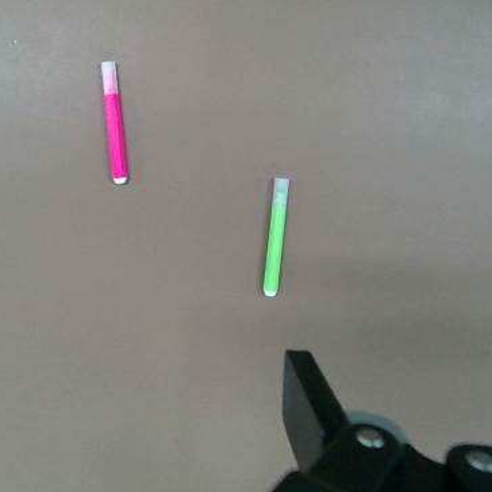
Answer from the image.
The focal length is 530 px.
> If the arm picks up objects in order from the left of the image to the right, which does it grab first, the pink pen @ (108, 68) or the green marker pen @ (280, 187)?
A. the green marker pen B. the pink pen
B. the pink pen
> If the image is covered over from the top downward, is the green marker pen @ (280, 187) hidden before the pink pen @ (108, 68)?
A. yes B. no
B. no
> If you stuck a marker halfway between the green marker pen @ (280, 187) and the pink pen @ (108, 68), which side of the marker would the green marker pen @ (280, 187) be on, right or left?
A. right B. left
A. right
